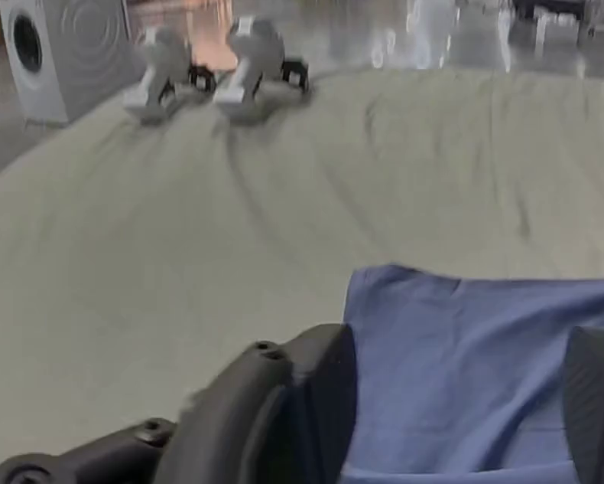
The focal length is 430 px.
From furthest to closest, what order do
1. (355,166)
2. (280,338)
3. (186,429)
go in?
(355,166) > (280,338) > (186,429)

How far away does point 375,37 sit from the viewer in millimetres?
3321

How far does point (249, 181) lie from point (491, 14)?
4.214 meters

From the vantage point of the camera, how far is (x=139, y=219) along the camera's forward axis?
58.6 centimetres

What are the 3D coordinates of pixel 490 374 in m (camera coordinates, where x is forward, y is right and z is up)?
(0.324, 0.143, -0.113)

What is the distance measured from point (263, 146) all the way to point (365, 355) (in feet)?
1.436

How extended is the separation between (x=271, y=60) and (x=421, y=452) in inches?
27.36

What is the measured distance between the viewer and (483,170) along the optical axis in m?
0.558

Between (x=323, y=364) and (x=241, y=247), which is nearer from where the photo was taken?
(x=323, y=364)

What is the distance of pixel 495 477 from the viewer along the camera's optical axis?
257mm

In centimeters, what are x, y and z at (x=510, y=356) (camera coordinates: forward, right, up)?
(33.0, 16.4, -10.2)

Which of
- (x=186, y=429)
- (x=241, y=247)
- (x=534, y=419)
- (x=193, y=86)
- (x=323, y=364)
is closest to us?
(x=186, y=429)

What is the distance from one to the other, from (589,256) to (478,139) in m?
0.302

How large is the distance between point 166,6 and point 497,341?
681.6 cm

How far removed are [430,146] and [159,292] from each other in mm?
436

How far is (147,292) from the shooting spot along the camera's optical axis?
0.470 meters

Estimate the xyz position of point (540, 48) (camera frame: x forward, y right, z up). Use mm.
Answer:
(2639, 1717, 1423)

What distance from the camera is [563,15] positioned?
8.987 feet

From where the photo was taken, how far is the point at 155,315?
0.443 m

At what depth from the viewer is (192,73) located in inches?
35.33

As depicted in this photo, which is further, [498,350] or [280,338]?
[280,338]

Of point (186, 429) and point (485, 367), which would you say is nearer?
point (186, 429)

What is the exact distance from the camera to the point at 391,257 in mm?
456
